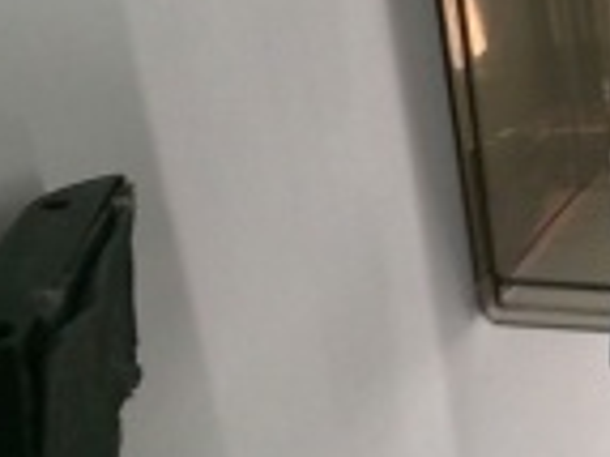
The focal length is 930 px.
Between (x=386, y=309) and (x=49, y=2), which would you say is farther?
(x=386, y=309)

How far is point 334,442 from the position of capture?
0.16 meters

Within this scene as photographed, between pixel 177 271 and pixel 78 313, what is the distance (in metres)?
0.05

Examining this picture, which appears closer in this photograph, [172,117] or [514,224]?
[172,117]

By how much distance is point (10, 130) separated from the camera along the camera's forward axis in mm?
104

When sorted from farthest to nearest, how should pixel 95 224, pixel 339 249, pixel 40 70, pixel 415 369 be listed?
pixel 415 369 > pixel 339 249 > pixel 40 70 > pixel 95 224

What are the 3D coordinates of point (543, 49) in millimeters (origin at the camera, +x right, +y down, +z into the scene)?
(46, -35, 179)

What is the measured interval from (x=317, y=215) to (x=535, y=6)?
0.203ft

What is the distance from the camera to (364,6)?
0.543 feet

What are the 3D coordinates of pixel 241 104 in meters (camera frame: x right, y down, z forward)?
(-0.010, -0.019, 0.138)

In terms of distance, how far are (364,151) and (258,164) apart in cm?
3.1

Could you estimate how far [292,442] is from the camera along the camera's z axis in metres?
0.15

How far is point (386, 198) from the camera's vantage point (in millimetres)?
175

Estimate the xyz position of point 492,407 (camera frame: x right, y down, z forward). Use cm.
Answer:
(4.4, 4.2, 21.9)

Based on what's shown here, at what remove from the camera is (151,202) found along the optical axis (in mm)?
123

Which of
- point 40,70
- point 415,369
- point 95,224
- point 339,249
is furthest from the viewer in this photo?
point 415,369

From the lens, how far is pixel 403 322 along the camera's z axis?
0.18m

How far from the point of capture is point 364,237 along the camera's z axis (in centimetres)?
16.9

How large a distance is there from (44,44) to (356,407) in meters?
0.09

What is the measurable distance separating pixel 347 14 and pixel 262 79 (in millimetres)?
28

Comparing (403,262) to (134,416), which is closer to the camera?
(134,416)

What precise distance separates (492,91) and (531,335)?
0.08 metres

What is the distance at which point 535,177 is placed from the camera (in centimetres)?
19.0
